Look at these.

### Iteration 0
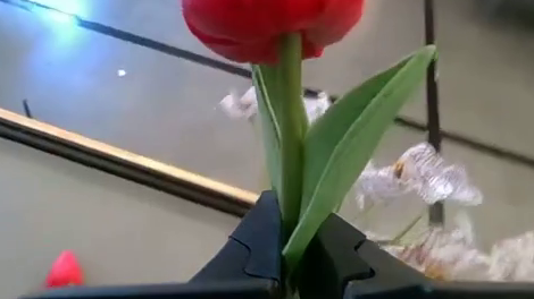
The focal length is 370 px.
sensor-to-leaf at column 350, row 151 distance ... 0.082 m
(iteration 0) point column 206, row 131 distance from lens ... 1.768 m

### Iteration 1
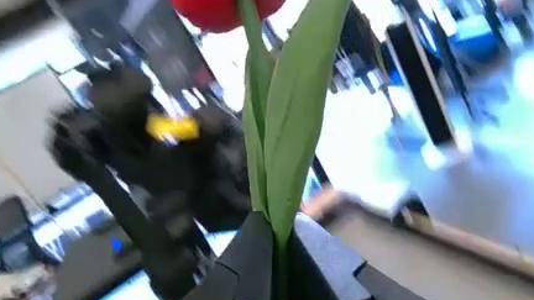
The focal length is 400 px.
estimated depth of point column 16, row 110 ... 2.906 m
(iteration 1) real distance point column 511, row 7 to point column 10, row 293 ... 4.832 m
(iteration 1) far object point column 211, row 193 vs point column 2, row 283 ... point column 2, row 283
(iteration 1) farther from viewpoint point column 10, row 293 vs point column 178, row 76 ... point column 10, row 293
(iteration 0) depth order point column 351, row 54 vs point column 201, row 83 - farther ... point column 351, row 54
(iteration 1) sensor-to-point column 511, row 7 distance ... 4.051 m
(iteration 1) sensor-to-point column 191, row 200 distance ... 0.381 m
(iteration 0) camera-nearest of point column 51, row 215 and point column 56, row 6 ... point column 51, row 215
